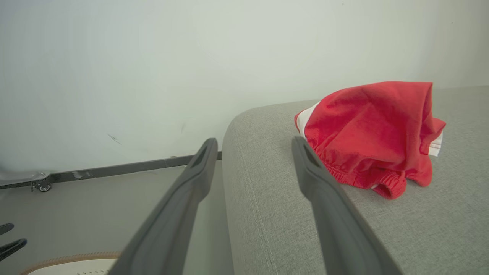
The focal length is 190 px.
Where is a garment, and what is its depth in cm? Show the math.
Position in the image: (371, 129)
Edges: (357, 86), (395, 198)
Span in pixels = √((395 - 357)² + (198 - 86)²) = 118 px
True span ≈ 12.8 cm
Distance = focal length · true span / span in pixels = 190 · 12.8 / 118 = 20.6 cm
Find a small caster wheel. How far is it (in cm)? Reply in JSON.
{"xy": [44, 187], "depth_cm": 74.7}
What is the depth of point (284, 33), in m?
0.639
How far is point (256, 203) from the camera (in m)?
0.272
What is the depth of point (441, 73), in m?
0.814
